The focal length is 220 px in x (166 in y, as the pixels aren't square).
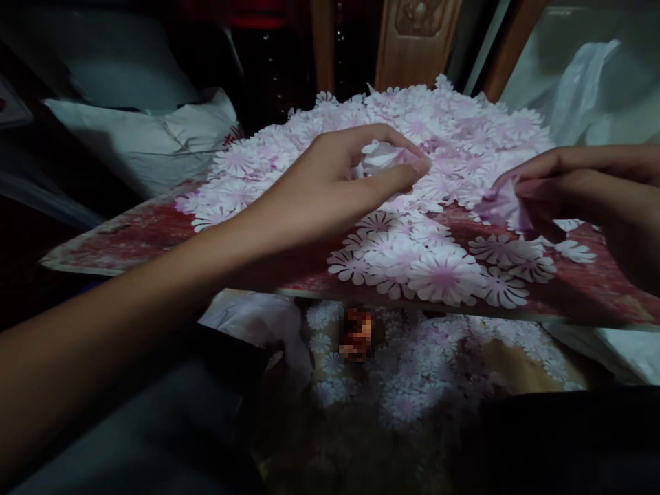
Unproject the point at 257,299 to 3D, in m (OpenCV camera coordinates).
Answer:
(-0.205, 0.204, 0.670)

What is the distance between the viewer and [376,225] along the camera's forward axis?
26.8cm

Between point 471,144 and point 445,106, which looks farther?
point 445,106

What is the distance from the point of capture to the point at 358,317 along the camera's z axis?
1.995ft

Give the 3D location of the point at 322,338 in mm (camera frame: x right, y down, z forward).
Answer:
(-15, 329, 596)

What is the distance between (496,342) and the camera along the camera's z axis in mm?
532

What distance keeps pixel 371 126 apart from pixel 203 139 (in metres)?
0.476

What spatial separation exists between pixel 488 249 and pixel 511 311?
8.9 cm

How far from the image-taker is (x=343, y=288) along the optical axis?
0.203 metres

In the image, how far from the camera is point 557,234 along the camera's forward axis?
0.121 meters

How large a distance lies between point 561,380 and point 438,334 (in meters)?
0.322

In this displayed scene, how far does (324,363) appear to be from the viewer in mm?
551

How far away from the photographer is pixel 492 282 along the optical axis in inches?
7.19

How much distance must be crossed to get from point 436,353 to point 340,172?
0.650 metres

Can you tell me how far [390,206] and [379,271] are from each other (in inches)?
5.30

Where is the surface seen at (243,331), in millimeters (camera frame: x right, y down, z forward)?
(-225, 300, 616)

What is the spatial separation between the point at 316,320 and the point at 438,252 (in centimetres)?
54.1

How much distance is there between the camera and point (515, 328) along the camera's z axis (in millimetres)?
546

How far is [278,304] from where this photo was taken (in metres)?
0.618
